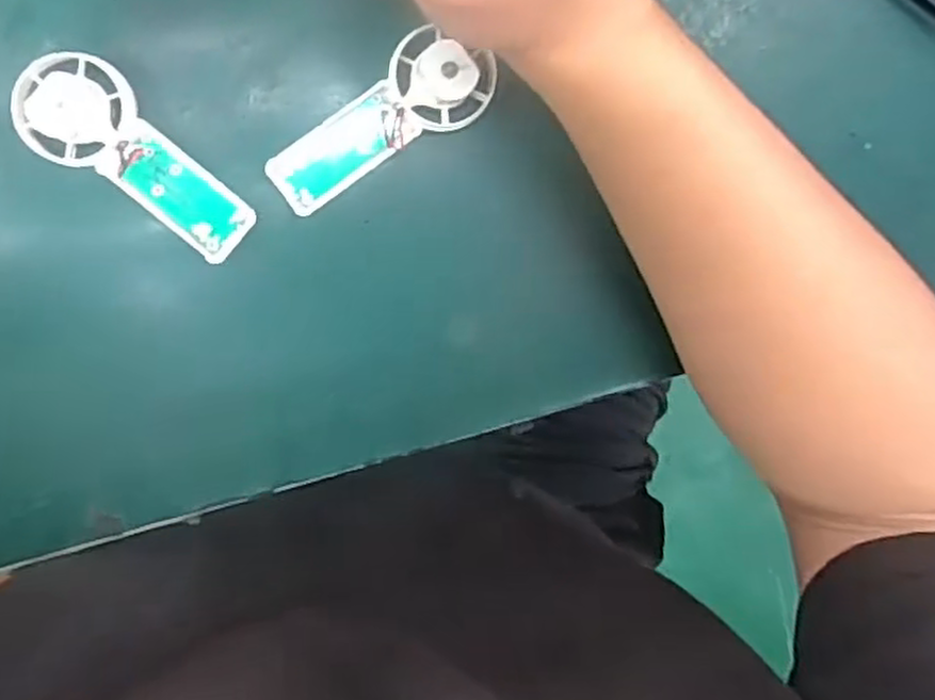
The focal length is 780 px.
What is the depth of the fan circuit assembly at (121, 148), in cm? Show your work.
Edge pixels: (19, 75), (254, 223)
Actual size ≈ 10.2 cm
Size in the image = √((254 - 19)² + (223 - 75)²) = 278 px
Distance = focal length × actual size / size in the image = 780 × 10.2 / 278 = 28.6 cm
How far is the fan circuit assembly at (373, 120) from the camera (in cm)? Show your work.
Edge pixels: (299, 216), (483, 50)
Actual size ≈ 9.2 cm
Size in the image = √((483 - 299)² + (216 - 50)²) = 248 px
Distance = focal length × actual size / size in the image = 780 × 9.2 / 248 = 28.9 cm
